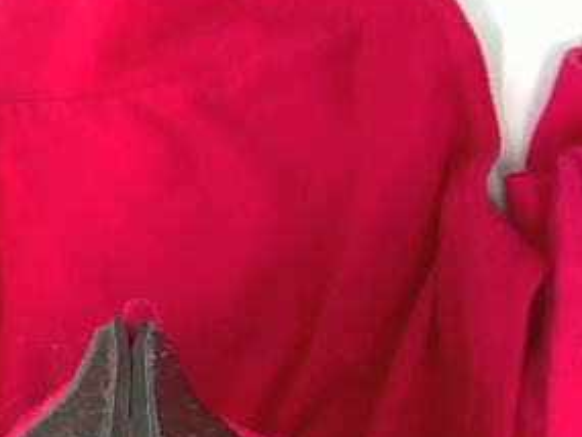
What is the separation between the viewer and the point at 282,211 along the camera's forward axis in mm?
287

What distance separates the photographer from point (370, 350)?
0.279m

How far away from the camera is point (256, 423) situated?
29.0 cm

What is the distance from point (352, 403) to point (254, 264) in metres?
0.059

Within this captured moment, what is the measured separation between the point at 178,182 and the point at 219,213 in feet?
0.065

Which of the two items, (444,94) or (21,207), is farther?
(21,207)

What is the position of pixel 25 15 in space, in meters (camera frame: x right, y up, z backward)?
(-0.103, 0.080, -0.300)

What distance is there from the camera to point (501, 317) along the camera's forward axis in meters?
0.250

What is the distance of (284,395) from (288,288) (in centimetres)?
3.8

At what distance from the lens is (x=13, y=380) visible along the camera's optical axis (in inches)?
12.12

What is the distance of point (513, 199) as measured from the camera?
0.883 ft

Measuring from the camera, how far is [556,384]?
24.4cm

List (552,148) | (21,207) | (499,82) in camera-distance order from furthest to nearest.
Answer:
(21,207) > (499,82) > (552,148)

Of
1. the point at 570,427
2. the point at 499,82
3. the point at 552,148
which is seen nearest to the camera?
the point at 570,427

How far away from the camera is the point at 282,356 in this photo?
0.947 feet

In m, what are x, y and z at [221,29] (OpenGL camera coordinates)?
(-0.026, 0.068, -0.291)

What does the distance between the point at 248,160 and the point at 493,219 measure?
85 millimetres

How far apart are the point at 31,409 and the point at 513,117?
0.687 feet

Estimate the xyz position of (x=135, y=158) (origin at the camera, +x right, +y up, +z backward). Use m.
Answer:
(-0.059, 0.023, -0.299)

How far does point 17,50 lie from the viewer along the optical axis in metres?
0.303
